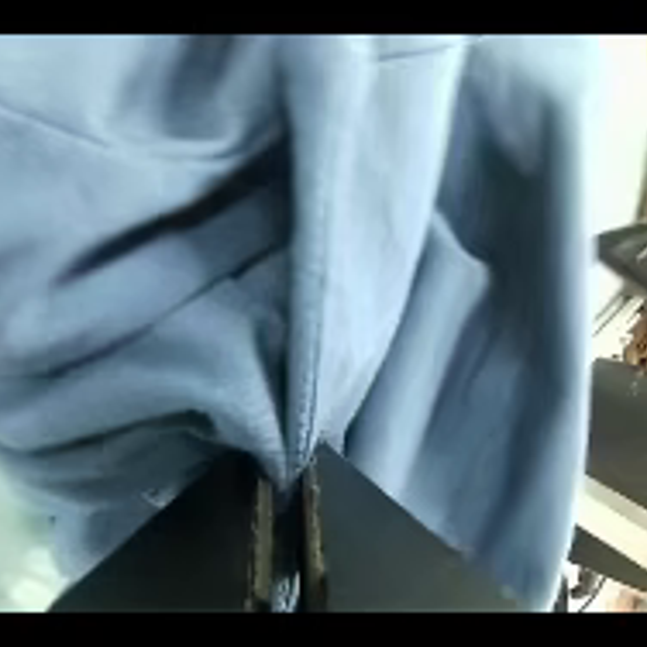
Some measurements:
- measured depth of the surface at x=607, y=84: 0.471 meters
- the surface at x=631, y=480 camera distance: 0.476 meters
- the surface at x=600, y=342 z-depth: 0.580 meters
- the surface at x=617, y=201 distance from viewpoint: 0.547 meters
- the surface at x=645, y=153 vs the surface at x=597, y=473 nearer: The surface at x=597, y=473
- the surface at x=645, y=153 distance from the surface at x=600, y=342: 0.133 meters
